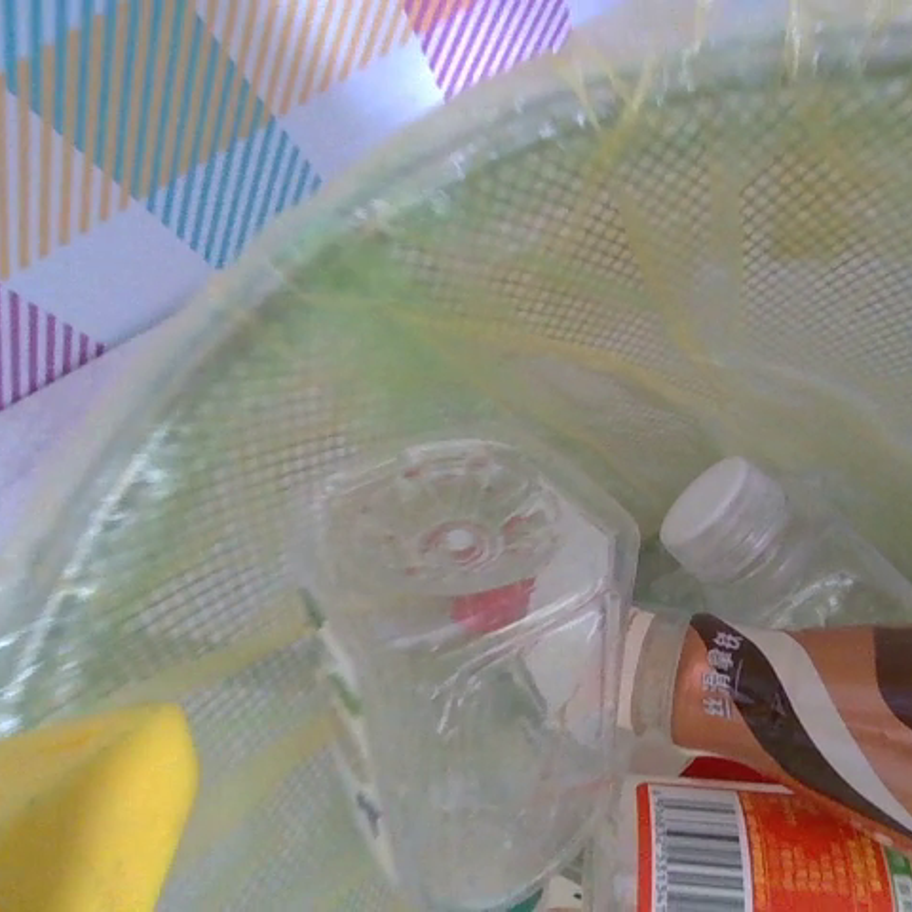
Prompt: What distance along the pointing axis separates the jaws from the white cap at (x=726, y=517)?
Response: about 13.4 centimeters

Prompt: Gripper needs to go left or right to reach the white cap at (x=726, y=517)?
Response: right

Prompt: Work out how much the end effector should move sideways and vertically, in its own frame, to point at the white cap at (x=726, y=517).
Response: 5.1 centimeters right / 4.7 centimeters down

